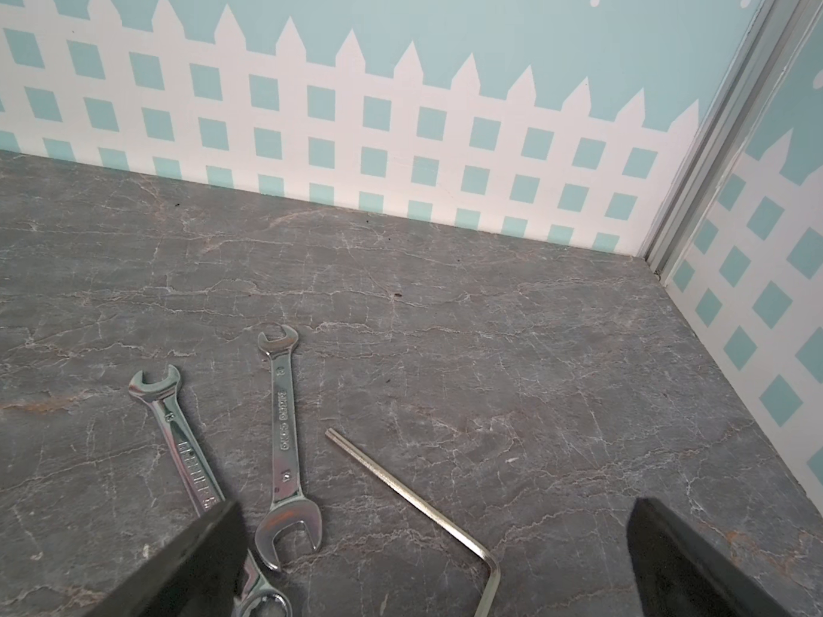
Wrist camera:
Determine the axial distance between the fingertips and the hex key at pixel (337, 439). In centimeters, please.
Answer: 11.0
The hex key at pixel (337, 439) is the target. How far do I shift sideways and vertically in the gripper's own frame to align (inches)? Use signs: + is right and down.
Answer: -2.2, 3.2
